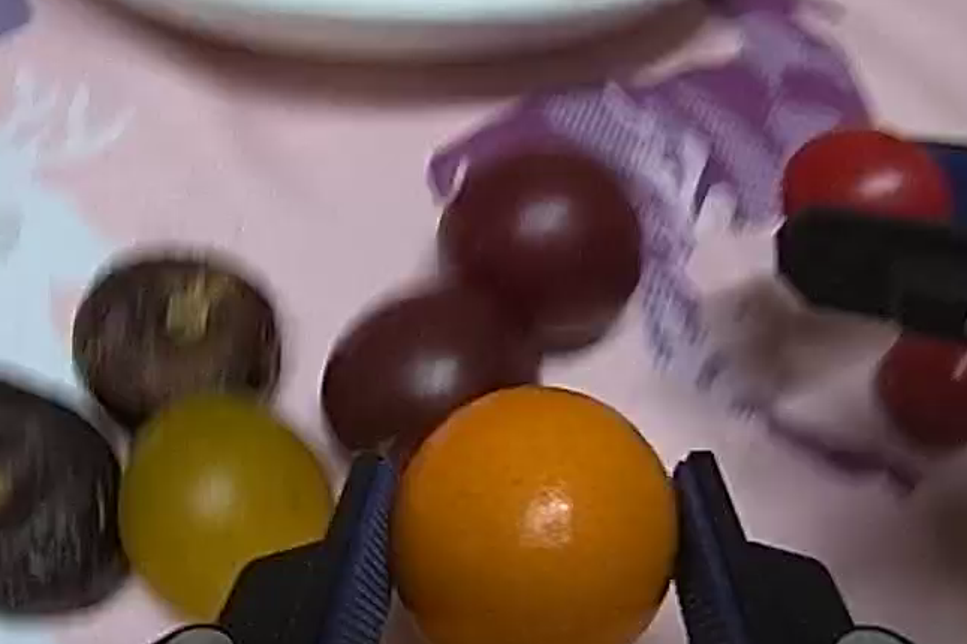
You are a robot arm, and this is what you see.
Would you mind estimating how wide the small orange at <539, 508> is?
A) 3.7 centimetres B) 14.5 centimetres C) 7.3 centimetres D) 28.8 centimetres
A

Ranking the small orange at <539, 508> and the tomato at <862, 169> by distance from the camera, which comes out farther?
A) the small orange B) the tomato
B

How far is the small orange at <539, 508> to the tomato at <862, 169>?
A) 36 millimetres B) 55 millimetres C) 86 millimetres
C

